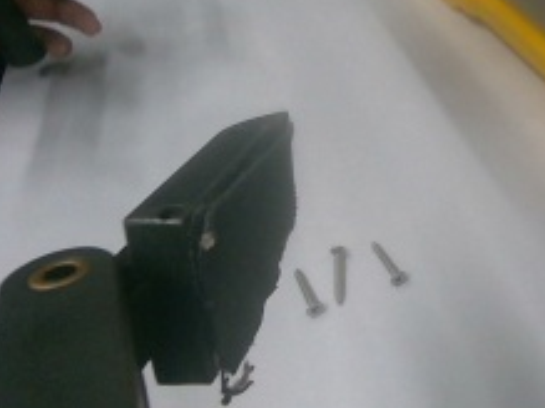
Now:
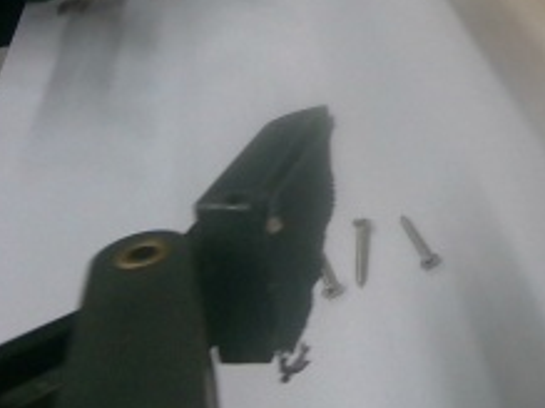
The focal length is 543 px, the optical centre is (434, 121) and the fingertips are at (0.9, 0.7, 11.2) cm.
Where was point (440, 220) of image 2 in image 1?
[405, 242]
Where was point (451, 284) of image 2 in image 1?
[419, 299]
